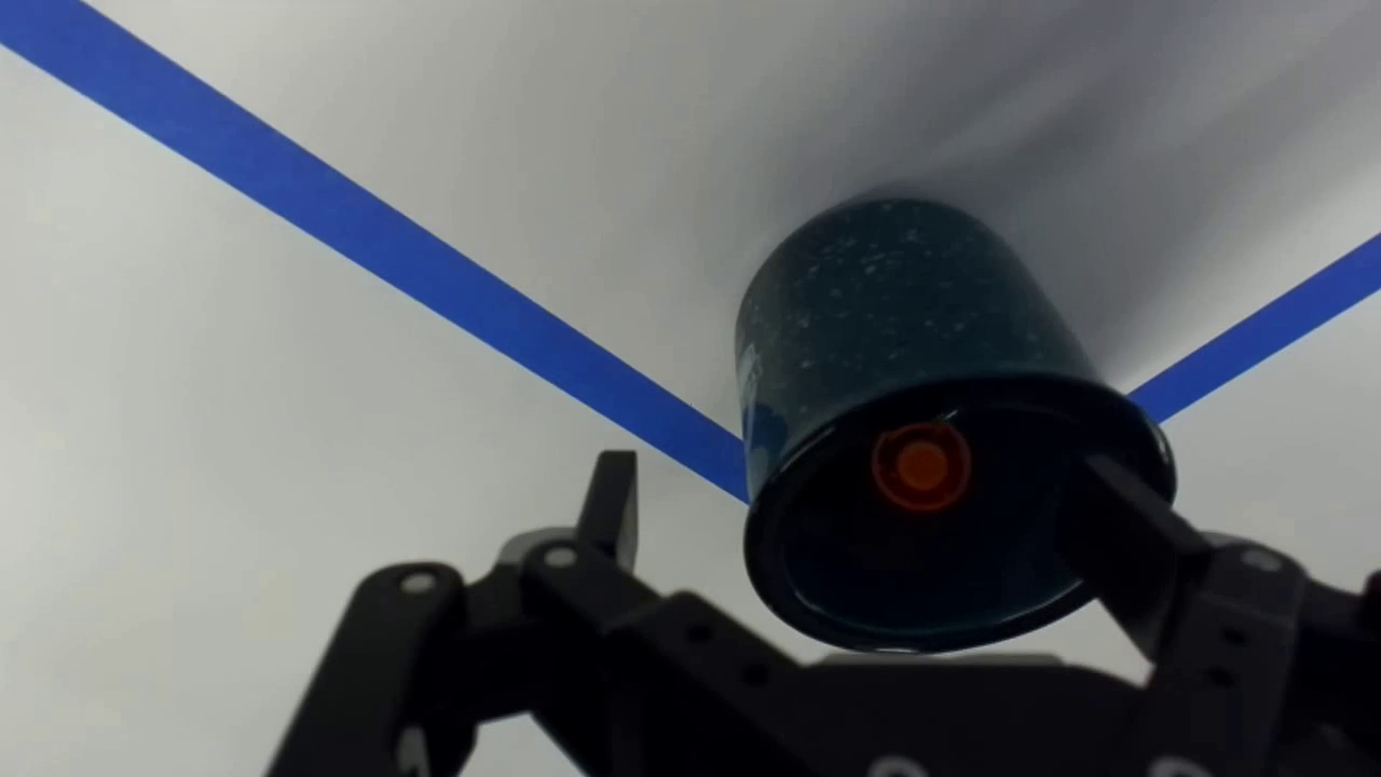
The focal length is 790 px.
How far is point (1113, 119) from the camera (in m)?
0.229
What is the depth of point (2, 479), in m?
0.300
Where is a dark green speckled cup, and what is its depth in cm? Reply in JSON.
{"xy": [903, 336], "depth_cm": 18.6}
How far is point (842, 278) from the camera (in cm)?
21.4
